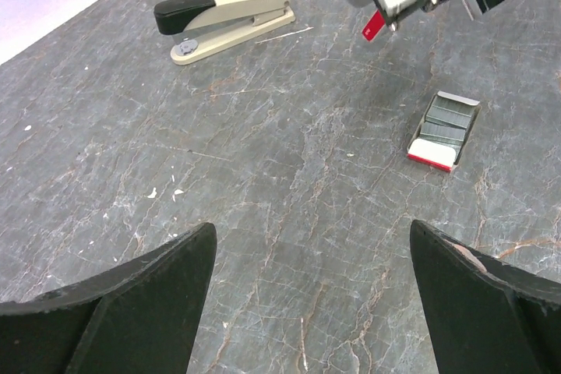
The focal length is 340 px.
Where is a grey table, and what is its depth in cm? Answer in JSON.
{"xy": [98, 156], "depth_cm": 34.1}
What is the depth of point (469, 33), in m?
0.350
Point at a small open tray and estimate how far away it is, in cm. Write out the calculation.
Pixel: (431, 154)
Opposite edges: (420, 120), (467, 139)
Span in pixels = sqrt((467 - 420)**2 + (139 - 120)**2) = 51 px
True span ~ 4.2 cm
Distance = focal length * true span / span in pixels = 340 * 4.2 / 51 = 28.0 cm
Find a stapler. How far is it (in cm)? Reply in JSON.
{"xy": [227, 20], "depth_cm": 37.3}
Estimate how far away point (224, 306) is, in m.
0.248
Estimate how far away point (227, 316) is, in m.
0.245
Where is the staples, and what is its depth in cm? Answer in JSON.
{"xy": [448, 120], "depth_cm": 28.5}
